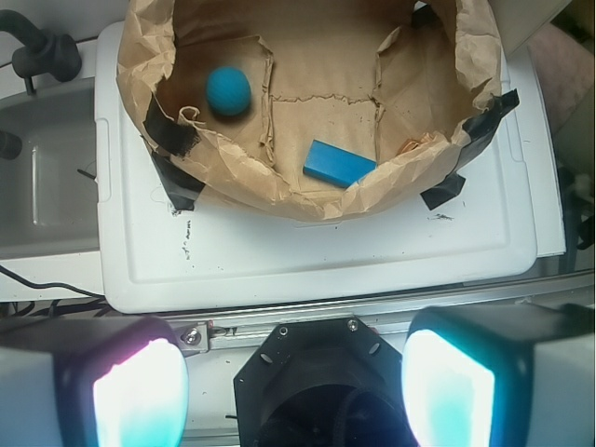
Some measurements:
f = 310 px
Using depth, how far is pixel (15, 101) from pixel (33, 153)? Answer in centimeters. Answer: 7.0 centimeters.
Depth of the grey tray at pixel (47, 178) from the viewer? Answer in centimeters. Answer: 36.6 centimeters.
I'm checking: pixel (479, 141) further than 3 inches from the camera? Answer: Yes.
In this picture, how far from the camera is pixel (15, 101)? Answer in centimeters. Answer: 32.0 centimeters.
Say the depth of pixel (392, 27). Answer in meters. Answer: 0.292 meters.
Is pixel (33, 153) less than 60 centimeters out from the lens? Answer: Yes.
